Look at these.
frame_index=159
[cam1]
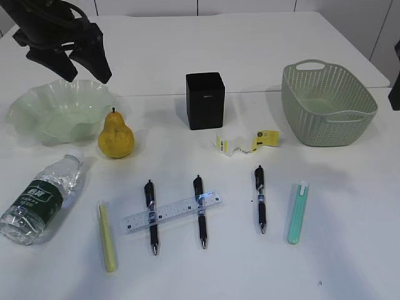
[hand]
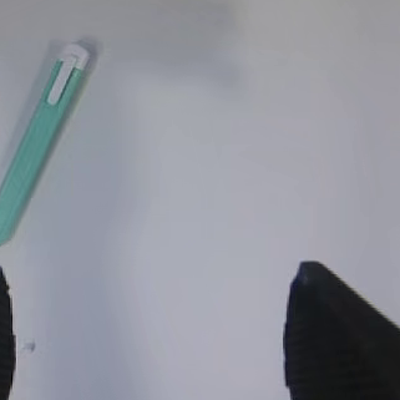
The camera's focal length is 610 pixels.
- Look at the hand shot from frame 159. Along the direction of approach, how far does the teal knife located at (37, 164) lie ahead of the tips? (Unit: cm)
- ~22.1 centimetres
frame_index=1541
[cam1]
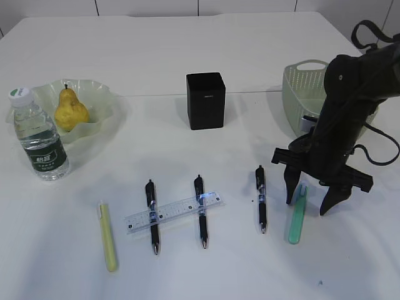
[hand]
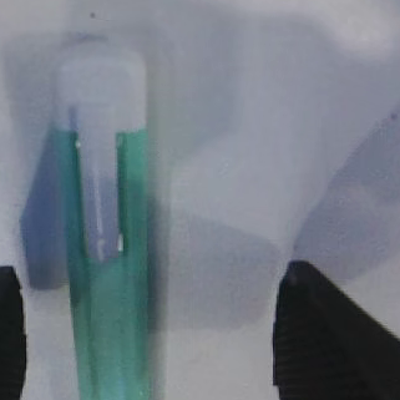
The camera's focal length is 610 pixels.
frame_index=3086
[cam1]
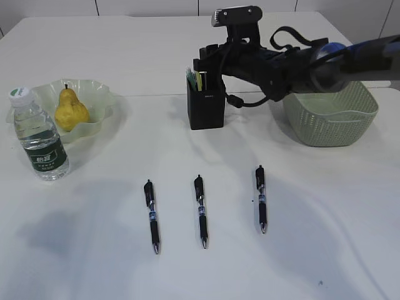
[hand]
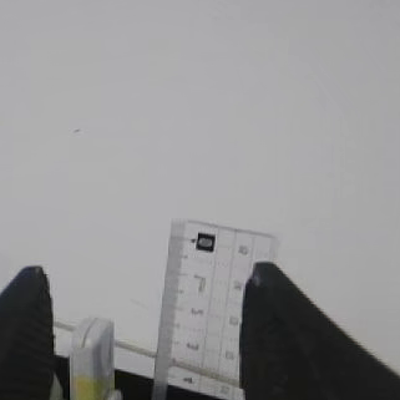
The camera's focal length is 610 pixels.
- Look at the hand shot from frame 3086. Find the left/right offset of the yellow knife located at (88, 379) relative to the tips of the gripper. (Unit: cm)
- Left by 1.5 centimetres
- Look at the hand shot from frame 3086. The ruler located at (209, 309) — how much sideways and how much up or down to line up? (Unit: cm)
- Right by 1.8 centimetres, down by 3.5 centimetres
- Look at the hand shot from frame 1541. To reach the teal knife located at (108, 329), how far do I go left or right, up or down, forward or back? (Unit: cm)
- Left by 0.7 centimetres, down by 0.8 centimetres, back by 0.4 centimetres
